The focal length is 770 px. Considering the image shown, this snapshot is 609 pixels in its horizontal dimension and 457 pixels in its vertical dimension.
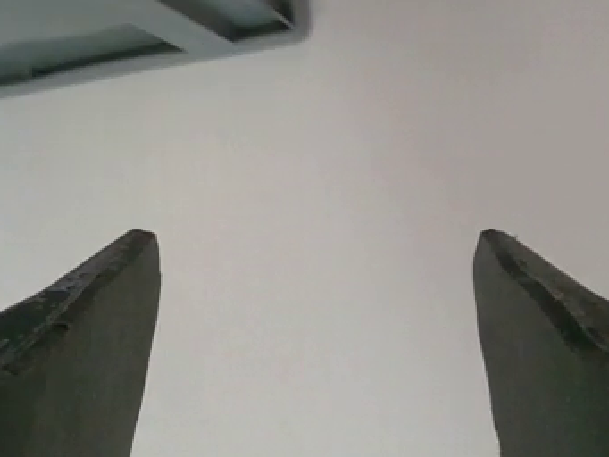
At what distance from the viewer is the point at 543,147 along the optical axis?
0.296 m

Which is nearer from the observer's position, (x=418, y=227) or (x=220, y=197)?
(x=418, y=227)

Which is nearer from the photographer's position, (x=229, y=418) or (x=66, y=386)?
(x=66, y=386)

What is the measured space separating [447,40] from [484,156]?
0.052 metres

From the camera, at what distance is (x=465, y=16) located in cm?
31.2

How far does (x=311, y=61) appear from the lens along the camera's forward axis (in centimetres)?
34.0

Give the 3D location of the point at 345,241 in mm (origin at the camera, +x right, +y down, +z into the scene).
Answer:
(18, 5, 329)

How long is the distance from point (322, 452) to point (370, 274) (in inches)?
3.01

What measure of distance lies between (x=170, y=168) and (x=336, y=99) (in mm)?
90

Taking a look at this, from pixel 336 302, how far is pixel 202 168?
0.299ft

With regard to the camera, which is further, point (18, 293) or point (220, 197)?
point (18, 293)

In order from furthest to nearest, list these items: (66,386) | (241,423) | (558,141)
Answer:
(241,423), (558,141), (66,386)

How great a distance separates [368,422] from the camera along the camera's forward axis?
0.320 metres

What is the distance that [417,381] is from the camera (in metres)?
0.313

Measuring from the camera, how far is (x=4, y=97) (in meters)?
0.414

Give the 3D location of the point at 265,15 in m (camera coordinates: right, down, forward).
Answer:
(-0.017, -0.095, 0.335)

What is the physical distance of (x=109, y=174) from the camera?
38.5 centimetres

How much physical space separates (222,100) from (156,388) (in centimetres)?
13.6

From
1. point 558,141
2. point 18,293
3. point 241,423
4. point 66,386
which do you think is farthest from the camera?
point 18,293

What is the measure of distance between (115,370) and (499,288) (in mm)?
63

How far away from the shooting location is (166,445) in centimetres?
36.0

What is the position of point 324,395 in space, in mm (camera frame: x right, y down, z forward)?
(9, 69, 329)

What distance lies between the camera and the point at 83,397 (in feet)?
0.340
